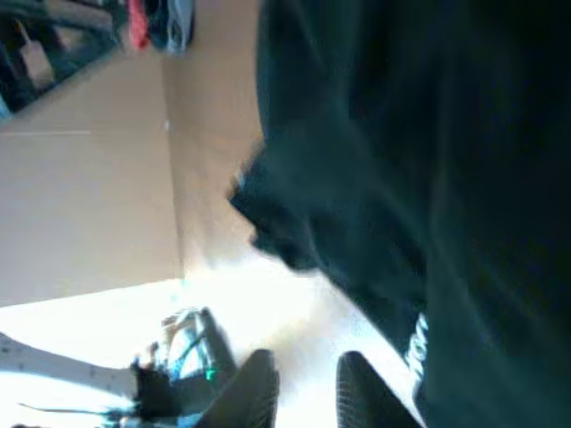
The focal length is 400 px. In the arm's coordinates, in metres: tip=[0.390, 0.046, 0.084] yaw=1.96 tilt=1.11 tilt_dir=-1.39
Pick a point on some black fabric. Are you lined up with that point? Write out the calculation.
Black fabric: at (473, 175)
Where the gripper would land if it went straight down: (472, 320)
Gap right in the picture ~ 0.002 m
Gap up in the picture ~ 0.044 m
Picture right, in the arm's axes = (cos(yaw), sin(yaw)) = (cos(1.96), sin(1.96)) = (-0.379, 0.925)
Picture up, in the arm's axes = (-sin(yaw), cos(yaw)) = (-0.925, -0.379)
Move = gap right * picture right + gap up * picture up = 0.002 * (-0.379, 0.925) + 0.044 * (-0.925, -0.379) = (-0.041, -0.015) m
Goal = tip + move = (0.390, 0.046) + (-0.041, -0.015) = (0.349, 0.031) m
Distance to move = sqrt((-0.041)**2 + (-0.015)**2) = 0.044 m
Lined up (within 0.02 m)? 0.044 >= 0.02, so no
